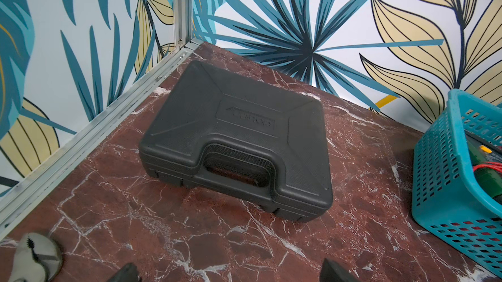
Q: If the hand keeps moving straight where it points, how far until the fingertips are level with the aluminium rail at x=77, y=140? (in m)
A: Only counting the approach direction, the aluminium rail at x=77, y=140 is forward of the fingertip plane by 0.230 m.
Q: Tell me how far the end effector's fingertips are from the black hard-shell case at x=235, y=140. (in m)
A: From the fingertips, the distance to the black hard-shell case at x=235, y=140 comes to 0.155 m.
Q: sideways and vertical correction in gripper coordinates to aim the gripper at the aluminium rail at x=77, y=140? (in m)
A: The sideways and vertical offset from the gripper's axis to the aluminium rail at x=77, y=140 is 0.252 m to the left and 0.023 m down.
